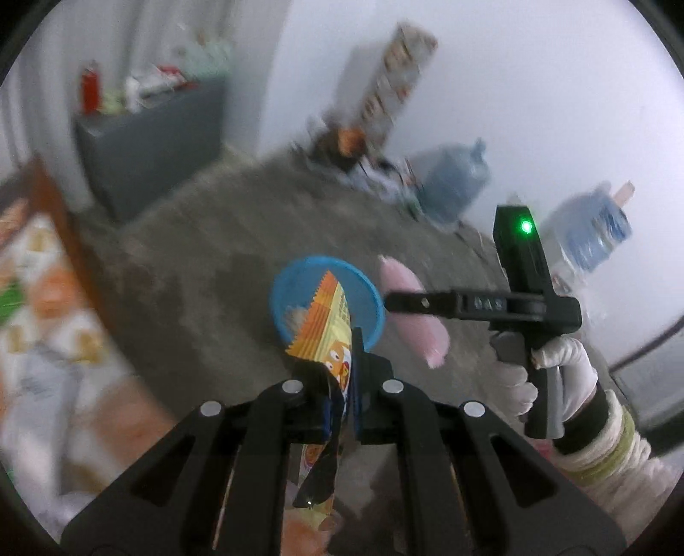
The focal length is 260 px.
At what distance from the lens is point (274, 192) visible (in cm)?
105.9

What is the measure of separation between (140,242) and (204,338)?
1.489 feet

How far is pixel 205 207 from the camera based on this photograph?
0.91m

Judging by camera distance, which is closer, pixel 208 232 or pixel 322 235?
pixel 208 232

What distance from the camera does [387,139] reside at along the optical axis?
1.27m

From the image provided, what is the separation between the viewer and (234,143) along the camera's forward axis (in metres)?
1.09

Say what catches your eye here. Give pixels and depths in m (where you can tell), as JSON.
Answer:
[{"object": "patterned sheet", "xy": [39, 300]}, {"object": "blue bin", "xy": [368, 291], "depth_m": 0.657}, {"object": "pink sponge", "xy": [422, 333]}, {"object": "grey concrete floor", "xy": [205, 257], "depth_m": 0.795}, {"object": "grey cabinet", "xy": [150, 146], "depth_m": 0.629}, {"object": "tall printed box", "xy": [393, 86], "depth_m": 0.953}]

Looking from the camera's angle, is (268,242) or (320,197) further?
(320,197)

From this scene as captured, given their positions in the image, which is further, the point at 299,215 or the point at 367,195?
the point at 367,195

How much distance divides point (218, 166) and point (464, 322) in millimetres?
1286

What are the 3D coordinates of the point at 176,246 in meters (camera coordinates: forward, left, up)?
(0.779, 0.578, 0.093)

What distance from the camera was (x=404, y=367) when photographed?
785 millimetres

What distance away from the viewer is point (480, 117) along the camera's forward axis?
98.3 cm

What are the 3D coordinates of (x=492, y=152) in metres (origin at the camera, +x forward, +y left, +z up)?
(1.069, -0.756, 0.611)

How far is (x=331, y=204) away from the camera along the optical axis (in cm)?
112.5

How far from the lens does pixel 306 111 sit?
1191 mm

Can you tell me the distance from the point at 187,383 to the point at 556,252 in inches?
63.99
